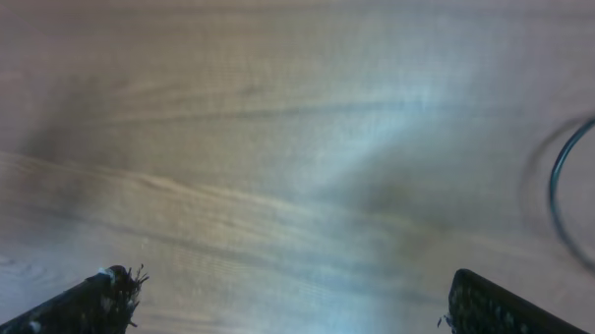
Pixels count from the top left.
I'm trying to figure out if the spot at pixel (17, 29) or the spot at pixel (581, 85) is closer to the camera. Which?
spot at pixel (581, 85)

Depth ordering question: the spot at pixel (176, 244) in front of the spot at pixel (525, 178) relative to the camera? Yes or no?
no

Report the depth value at the spot at pixel (219, 69). (Unit: millimetres) Digits only.
373

the depth at the spot at pixel (131, 228)? (Unit: millimetres) Digits only.
420

How much distance lies between the spot at pixel (176, 244) and the spot at pixel (525, 178), point to point? (Unit: millimetres) Digits only.
388

